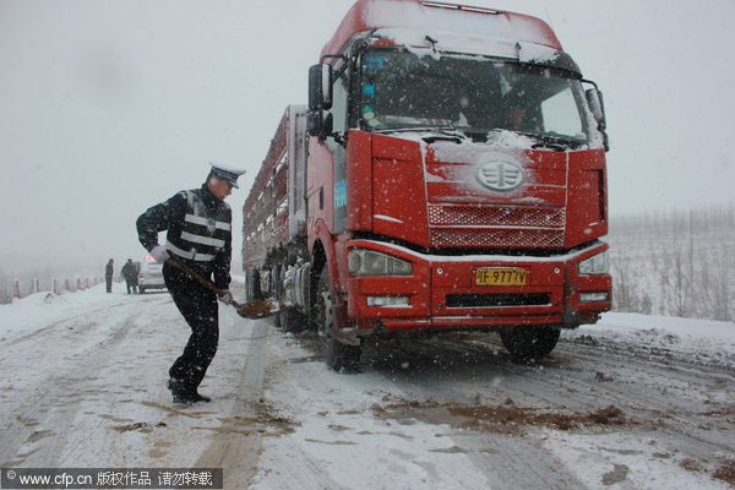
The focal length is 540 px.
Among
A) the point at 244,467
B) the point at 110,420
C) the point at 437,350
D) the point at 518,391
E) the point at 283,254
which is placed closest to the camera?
the point at 244,467

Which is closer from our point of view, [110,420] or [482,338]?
[110,420]

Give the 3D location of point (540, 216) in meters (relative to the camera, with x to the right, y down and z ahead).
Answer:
(1.38, -0.23, 4.26)

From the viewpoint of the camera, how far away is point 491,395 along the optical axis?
3.95m

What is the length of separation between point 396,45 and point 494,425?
3.07 m

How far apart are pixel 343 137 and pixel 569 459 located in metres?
2.83

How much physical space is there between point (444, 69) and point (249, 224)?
965 centimetres

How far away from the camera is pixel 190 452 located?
272 cm

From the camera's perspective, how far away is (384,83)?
4406mm

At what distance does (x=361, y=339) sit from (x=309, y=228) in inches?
68.0

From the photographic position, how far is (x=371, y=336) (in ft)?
14.2

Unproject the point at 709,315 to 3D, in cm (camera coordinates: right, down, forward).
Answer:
(681, 140, 1065)

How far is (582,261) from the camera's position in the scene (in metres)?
4.36

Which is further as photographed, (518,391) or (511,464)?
(518,391)

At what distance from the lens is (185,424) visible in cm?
322

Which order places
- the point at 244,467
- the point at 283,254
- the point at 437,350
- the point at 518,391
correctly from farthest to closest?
the point at 283,254 → the point at 437,350 → the point at 518,391 → the point at 244,467

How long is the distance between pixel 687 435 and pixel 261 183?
355 inches

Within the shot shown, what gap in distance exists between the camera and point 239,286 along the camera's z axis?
27.6 m

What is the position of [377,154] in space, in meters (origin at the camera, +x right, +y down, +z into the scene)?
(0.08, -0.68, 4.03)

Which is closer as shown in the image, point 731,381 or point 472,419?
point 472,419

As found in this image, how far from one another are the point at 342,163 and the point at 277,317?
16.1 feet

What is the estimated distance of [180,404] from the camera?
3.66m

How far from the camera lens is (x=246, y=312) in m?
4.50
